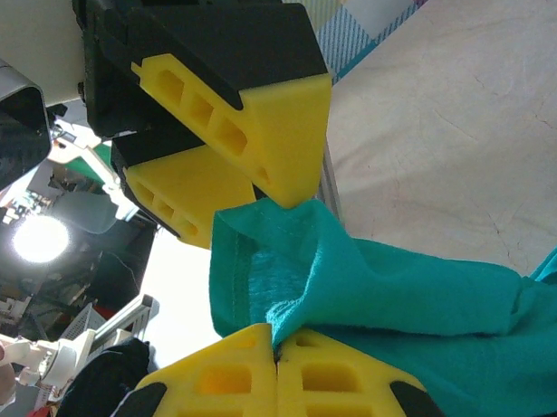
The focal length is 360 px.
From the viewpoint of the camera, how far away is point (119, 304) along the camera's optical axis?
3.003m

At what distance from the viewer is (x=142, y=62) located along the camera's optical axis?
100 mm

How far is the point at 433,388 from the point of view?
0.364ft

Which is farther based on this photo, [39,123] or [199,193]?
[199,193]

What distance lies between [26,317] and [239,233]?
10.781 feet

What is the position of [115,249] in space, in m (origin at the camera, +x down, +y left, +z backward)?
(0.371, 1.480, -3.189)

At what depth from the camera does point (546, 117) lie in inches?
12.86

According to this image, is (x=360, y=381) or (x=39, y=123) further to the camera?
(x=39, y=123)

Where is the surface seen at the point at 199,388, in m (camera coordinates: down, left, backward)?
(0.034, 0.015, -0.066)

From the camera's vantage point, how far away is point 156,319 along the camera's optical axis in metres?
0.754

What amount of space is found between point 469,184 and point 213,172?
291 millimetres

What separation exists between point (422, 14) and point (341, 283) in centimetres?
60.1

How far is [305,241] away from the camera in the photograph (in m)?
0.104

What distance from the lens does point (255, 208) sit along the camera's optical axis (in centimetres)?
10.9

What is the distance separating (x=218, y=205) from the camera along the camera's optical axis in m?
0.152

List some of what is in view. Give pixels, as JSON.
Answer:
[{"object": "lamp", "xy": [40, 238]}]

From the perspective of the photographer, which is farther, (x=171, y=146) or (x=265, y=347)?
(x=171, y=146)

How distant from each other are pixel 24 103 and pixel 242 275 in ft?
0.296
